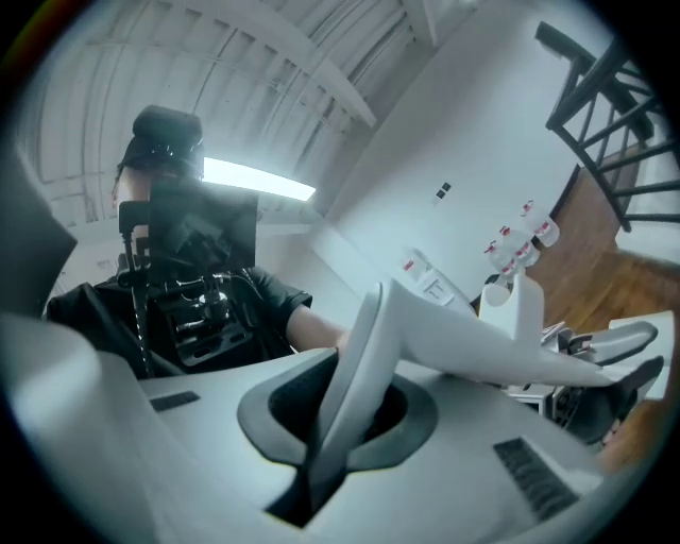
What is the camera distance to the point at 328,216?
2.62 meters

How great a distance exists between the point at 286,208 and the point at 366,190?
1.29 metres

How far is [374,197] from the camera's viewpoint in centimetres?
219.2

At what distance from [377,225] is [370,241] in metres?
0.26

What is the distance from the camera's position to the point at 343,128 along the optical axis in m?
1.93

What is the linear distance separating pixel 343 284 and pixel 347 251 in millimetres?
602

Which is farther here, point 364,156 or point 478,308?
point 364,156

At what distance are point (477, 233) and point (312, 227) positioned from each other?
246.3 cm

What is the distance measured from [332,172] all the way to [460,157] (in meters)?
1.89

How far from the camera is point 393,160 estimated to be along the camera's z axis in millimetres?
1925

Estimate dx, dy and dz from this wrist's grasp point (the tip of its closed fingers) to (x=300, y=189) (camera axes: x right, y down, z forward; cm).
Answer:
(-41.7, -87.6, 145.4)

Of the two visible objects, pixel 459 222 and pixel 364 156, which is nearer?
pixel 459 222

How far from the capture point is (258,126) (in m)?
1.22

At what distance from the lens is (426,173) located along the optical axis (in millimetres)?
1772

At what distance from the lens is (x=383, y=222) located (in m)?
2.22

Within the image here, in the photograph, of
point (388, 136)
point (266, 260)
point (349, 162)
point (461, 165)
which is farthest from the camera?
point (266, 260)

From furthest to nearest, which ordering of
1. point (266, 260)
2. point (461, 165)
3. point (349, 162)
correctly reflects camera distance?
1. point (266, 260)
2. point (349, 162)
3. point (461, 165)

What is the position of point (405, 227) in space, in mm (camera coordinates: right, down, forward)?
(897, -550, 2085)

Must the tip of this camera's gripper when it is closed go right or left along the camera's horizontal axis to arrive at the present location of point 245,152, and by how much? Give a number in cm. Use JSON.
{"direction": "left", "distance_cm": 100.4}

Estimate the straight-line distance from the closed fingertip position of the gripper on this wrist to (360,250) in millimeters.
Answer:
2416

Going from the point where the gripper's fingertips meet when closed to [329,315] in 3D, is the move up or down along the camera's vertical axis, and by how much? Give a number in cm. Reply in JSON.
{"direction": "down", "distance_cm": 86.2}

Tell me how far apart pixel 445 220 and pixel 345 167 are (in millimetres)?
1667

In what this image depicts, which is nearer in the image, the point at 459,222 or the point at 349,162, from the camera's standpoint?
the point at 459,222

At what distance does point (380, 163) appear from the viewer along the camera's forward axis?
79.35 inches

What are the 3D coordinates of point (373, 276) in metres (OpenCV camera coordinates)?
(0.489, 0.135, 2.331)

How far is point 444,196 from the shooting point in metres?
1.74

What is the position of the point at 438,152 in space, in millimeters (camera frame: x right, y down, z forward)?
(1268, -1495, 1612)
